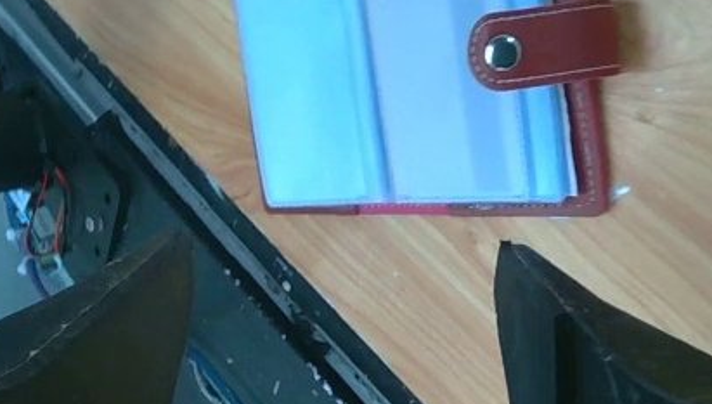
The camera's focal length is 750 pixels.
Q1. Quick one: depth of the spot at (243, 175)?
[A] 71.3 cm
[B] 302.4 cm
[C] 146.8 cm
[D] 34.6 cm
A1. [D] 34.6 cm

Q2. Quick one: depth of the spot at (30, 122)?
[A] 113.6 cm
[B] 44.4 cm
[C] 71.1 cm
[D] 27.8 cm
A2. [B] 44.4 cm

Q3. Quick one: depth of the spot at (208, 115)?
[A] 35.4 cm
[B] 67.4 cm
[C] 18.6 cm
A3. [A] 35.4 cm

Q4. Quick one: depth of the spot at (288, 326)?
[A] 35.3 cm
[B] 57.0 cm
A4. [A] 35.3 cm

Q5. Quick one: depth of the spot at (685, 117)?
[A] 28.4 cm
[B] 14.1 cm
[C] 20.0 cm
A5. [C] 20.0 cm

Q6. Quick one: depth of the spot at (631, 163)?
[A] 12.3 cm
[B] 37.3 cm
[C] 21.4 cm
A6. [C] 21.4 cm

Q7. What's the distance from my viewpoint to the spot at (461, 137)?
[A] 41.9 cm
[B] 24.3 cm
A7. [B] 24.3 cm

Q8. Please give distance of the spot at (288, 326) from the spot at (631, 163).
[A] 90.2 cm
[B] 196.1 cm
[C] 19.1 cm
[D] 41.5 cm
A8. [C] 19.1 cm

